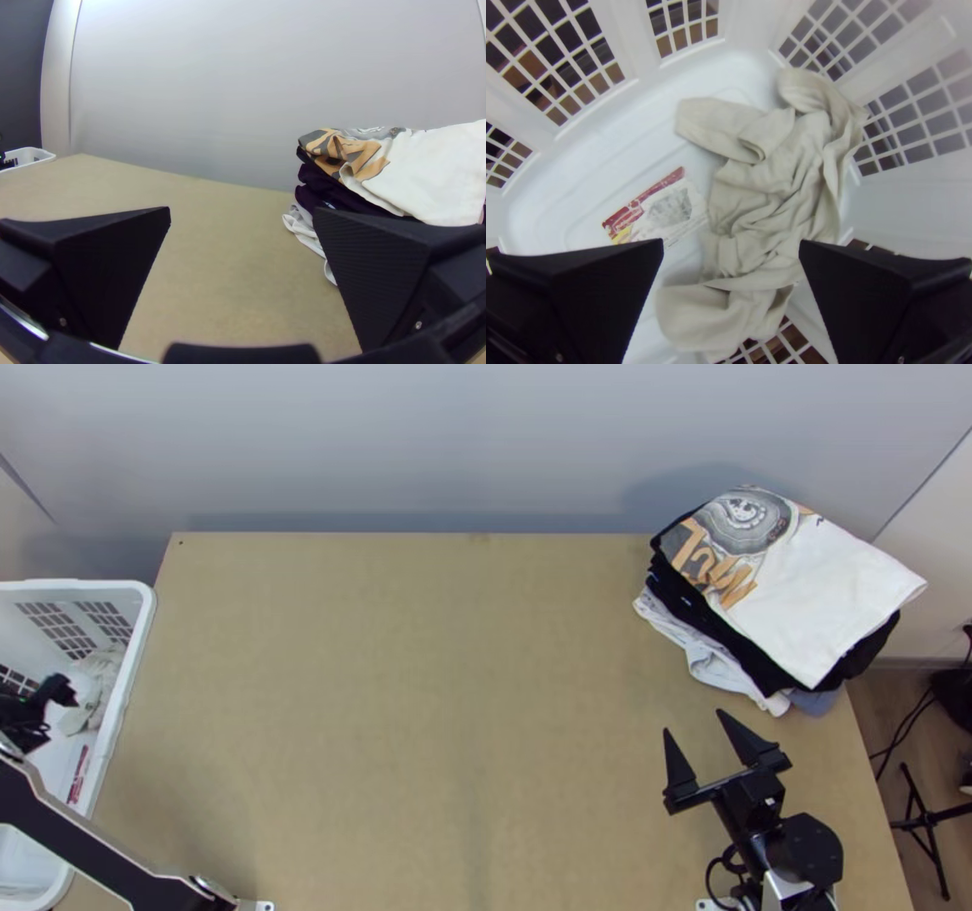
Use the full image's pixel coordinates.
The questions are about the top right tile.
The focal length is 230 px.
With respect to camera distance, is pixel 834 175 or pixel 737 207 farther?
pixel 737 207

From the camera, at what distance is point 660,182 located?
0.863 feet

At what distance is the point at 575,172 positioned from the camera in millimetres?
247

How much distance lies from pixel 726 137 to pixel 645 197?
11.7 centimetres

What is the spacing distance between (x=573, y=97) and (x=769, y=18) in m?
0.239

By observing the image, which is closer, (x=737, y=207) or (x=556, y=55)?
(x=556, y=55)

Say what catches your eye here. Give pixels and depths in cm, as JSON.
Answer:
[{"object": "crumpled beige cloth T-shirt", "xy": [774, 195], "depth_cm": 25.2}]

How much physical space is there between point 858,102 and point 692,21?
20.6 cm

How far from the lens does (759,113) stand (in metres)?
0.273

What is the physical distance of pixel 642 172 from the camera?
0.261 meters

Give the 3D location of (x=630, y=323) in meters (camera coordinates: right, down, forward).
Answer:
(-0.038, 0.054, 0.071)

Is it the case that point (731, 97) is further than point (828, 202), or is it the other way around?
point (731, 97)

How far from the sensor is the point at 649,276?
9.0cm

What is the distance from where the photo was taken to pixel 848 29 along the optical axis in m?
0.172

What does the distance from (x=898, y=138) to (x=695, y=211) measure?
244mm

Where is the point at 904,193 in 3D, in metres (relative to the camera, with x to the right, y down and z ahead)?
(0.198, 0.012, 0.208)

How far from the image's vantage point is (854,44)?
179 millimetres

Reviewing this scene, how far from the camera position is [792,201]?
0.240 m
